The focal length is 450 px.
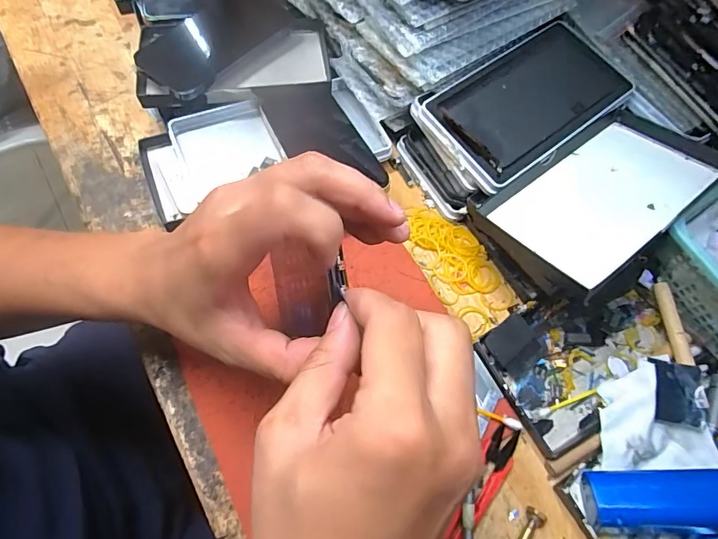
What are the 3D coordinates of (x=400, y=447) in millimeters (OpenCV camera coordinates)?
(13, 56, 142)

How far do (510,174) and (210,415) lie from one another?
11.62 inches

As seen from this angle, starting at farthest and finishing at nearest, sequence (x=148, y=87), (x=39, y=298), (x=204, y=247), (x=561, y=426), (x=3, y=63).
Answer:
1. (x=3, y=63)
2. (x=148, y=87)
3. (x=561, y=426)
4. (x=39, y=298)
5. (x=204, y=247)

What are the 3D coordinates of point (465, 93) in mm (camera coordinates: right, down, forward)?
(93, -153, 389)

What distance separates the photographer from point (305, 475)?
0.153 meters

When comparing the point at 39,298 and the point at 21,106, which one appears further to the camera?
the point at 21,106

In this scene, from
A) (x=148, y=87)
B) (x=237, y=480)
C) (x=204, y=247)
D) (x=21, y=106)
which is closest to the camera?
(x=204, y=247)

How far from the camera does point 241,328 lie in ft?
0.740

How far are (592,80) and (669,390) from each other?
27.0 cm

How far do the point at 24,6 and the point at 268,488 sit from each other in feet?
1.928

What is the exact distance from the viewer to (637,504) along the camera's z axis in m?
0.281

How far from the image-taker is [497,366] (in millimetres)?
348

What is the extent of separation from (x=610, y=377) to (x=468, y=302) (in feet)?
0.396

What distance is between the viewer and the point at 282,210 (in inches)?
7.04

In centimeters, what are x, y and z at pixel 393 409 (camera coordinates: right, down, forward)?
(1.1, 4.6, 14.7)

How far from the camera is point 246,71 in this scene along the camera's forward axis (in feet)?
1.413

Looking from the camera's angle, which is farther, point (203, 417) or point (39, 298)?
point (203, 417)

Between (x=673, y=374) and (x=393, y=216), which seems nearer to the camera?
(x=393, y=216)

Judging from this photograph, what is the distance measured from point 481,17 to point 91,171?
367mm

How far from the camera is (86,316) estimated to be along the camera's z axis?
26.3 cm

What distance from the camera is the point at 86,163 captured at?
1.343ft

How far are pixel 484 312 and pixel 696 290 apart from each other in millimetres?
161

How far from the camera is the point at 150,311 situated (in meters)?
0.245
